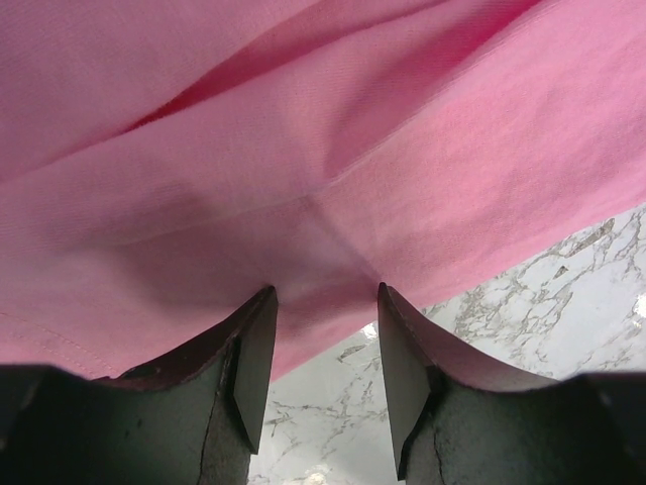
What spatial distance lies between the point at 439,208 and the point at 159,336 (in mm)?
113

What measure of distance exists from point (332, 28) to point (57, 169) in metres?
0.079

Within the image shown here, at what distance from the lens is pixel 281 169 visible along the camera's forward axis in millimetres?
113

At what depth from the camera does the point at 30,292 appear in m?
0.123

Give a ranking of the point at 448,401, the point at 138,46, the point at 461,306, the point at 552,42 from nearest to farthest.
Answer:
the point at 448,401 → the point at 138,46 → the point at 552,42 → the point at 461,306

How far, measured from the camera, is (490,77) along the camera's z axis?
0.110 meters

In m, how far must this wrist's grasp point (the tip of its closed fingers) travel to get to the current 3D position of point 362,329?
0.043

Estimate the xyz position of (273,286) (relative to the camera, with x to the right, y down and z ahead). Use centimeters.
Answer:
(-2.0, 1.5, 14.1)

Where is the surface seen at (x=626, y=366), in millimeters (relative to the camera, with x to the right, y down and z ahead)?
(232, 95, 305)

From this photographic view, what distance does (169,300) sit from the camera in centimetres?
13.7

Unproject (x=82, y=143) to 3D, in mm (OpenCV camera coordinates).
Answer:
(-63, -25, 100)

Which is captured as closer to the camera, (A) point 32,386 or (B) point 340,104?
(A) point 32,386

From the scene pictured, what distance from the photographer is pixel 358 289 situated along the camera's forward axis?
154 millimetres

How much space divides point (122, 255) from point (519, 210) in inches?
5.44

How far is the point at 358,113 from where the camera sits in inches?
4.33

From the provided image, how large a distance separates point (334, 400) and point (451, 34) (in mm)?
184

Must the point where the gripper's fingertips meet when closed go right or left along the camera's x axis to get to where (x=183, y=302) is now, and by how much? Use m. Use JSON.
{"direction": "left", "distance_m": 0.050}

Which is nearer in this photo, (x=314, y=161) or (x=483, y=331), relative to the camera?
(x=314, y=161)

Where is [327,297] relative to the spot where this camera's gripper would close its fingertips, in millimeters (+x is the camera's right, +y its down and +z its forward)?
(1, 2, 3)

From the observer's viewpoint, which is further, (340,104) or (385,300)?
(385,300)

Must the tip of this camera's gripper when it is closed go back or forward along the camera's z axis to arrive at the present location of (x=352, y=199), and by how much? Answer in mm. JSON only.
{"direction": "back", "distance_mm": 22}

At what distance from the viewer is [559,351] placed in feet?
0.834

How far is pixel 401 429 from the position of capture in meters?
0.099

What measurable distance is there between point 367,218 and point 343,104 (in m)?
0.041

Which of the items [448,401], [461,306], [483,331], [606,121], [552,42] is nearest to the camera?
[448,401]

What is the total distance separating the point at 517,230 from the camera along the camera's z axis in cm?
15.1

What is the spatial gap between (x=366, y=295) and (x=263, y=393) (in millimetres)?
57
